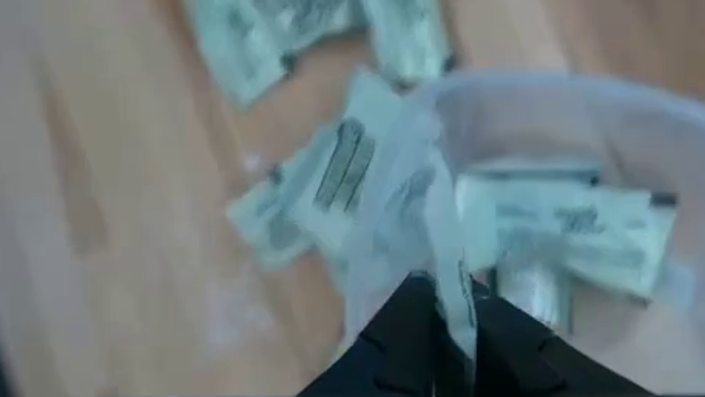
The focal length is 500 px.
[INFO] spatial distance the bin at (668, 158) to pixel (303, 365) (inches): 6.0
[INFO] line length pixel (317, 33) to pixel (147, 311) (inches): 6.2
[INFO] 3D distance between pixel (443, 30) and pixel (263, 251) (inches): 4.4
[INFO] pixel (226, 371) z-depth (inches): 8.9
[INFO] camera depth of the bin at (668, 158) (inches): 5.2
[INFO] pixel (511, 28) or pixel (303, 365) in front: pixel (511, 28)
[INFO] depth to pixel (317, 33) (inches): 7.3
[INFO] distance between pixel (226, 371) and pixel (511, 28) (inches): 7.2
